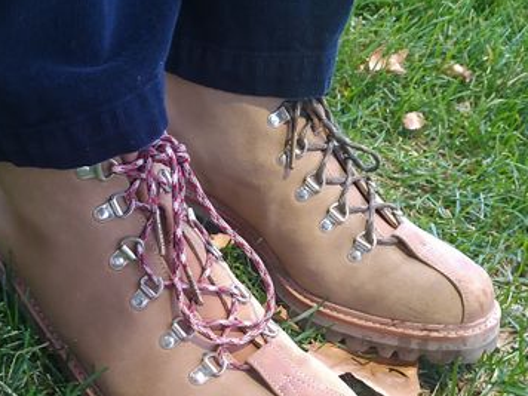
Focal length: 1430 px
- Is the width of the laced boot lacing seen at (184,285) above 0.1 m?
Options: Yes | No
- No
- How far apart are the tan suede hiking boot seen at (172,330) and the laced boot lacing seen at (184,285) in real space, point to point?
Options: 0.026 m | 0.038 m
- 0.026 m
